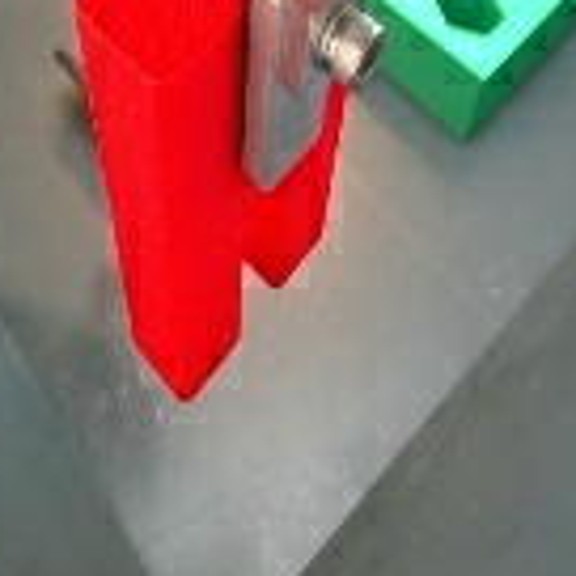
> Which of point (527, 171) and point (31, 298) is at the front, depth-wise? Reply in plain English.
Point (31, 298) is closer.
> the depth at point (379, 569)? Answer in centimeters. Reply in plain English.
Its depth is about 33.9 cm.
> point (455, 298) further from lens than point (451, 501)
yes
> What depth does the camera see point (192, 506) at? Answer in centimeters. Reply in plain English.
Close to 38.1 cm.
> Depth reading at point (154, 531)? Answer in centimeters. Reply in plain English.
Depth: 37.2 cm.
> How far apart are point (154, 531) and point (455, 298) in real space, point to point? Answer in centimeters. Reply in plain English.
Best guess: 22.9 cm.
